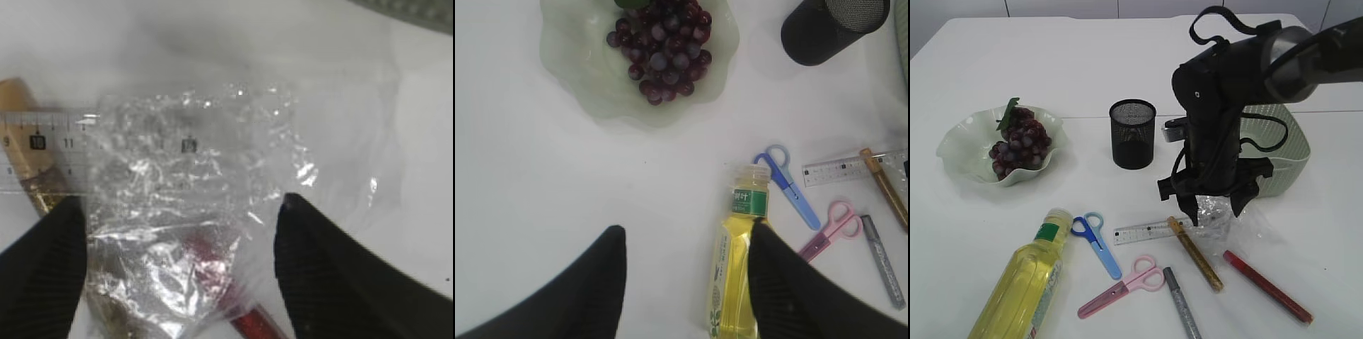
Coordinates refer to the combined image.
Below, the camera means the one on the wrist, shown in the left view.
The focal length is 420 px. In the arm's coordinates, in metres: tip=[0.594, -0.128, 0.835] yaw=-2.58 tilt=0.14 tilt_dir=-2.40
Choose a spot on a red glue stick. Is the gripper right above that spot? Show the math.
Red glue stick: at (249, 324)
Spot straight below the gripper: (168, 167)
Gap right in the image ≈ 0.035 m
Gap up in the image ≈ -0.083 m
Image right, in the arm's axes = (cos(yaw), sin(yaw)) = (cos(-2.58), sin(-2.58)) = (-0.846, -0.533)
Image up, in the arm's axes = (-sin(yaw), cos(yaw)) = (0.533, -0.846)
Move = gap right × image right + gap up × image up = 0.035 × (-0.846, -0.533) + (-0.083) × (0.533, -0.846) = (-0.074, 0.052) m
Target = tip + move = (0.594, -0.128) + (-0.074, 0.052) = (0.520, -0.076) m
Length of the move = √((-0.074)² + 0.052²) = 0.090 m
Lined up (within 0.02 m)? 0.090 ≥ 0.02, so no
